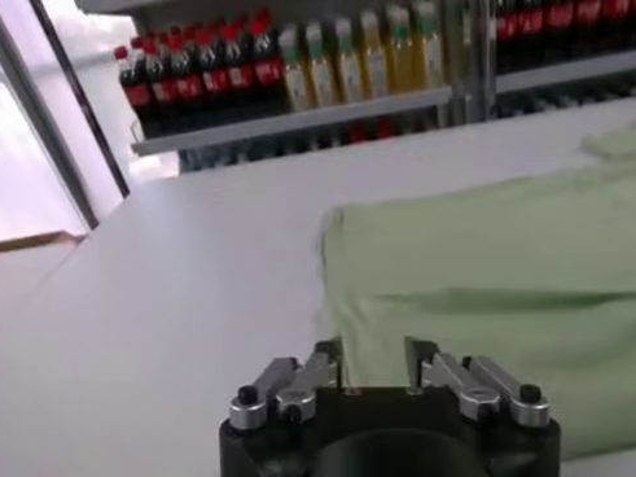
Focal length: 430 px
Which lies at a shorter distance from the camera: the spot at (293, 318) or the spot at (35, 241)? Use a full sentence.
Of the two, the spot at (293, 318) and the spot at (35, 241), the one nearest the camera is the spot at (293, 318).
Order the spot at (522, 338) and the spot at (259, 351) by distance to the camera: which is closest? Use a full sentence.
Measured from the camera, the closer of the spot at (522, 338) and the spot at (259, 351) is the spot at (522, 338).
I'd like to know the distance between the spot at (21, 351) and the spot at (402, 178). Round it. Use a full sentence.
In the real scene, the spot at (21, 351) and the spot at (402, 178) are separated by 0.43 m, point to point.
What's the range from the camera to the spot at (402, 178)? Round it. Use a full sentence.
The image puts the spot at (402, 178) at a depth of 0.54 m.
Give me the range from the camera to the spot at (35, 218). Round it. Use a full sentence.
Along the camera's viewing axis, the spot at (35, 218) is 2.12 m out.
